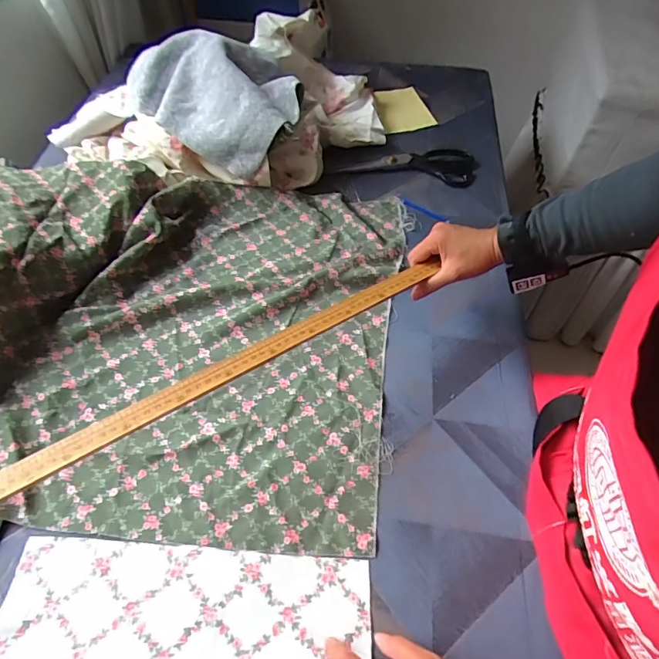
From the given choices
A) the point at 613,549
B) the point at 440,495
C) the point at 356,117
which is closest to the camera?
the point at 613,549

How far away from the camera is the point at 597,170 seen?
3.664 ft

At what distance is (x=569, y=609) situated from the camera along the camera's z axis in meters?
0.353

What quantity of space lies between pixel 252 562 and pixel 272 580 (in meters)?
0.027

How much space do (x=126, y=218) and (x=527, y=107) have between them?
1255 mm

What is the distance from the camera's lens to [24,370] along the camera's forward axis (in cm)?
58.2

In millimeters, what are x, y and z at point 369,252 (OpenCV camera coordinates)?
(62, -119, 700)

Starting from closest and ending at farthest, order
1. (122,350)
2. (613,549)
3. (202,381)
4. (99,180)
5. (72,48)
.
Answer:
(613,549)
(202,381)
(122,350)
(99,180)
(72,48)

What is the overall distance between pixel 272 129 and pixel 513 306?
0.456m

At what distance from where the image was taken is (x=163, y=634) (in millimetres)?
434

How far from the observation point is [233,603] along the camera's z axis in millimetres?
449

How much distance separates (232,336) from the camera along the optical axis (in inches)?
24.69

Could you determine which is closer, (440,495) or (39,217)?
(440,495)

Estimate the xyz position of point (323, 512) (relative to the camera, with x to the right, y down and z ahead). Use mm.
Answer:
(-6, 202, 497)

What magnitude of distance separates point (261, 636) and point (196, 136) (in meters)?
0.683

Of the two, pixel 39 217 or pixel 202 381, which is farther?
pixel 39 217

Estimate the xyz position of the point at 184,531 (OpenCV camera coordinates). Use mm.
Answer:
(-156, 217, 485)

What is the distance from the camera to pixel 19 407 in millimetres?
552

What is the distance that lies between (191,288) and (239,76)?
1.168ft

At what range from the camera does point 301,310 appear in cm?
65.4

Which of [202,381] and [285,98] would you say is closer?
[202,381]

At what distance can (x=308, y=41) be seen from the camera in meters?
0.904

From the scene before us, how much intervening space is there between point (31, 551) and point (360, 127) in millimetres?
823
